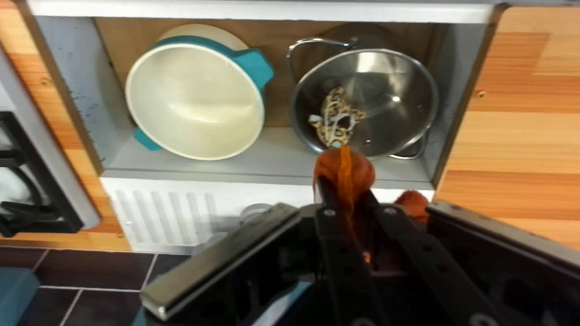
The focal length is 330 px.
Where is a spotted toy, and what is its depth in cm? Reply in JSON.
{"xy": [338, 117], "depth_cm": 32.4}
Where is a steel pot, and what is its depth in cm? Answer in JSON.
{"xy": [394, 103], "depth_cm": 32.2}
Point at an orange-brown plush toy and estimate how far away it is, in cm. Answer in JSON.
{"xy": [363, 167], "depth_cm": 15.6}
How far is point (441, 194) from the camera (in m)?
0.301
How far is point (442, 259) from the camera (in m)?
0.093
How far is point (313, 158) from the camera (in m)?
0.345
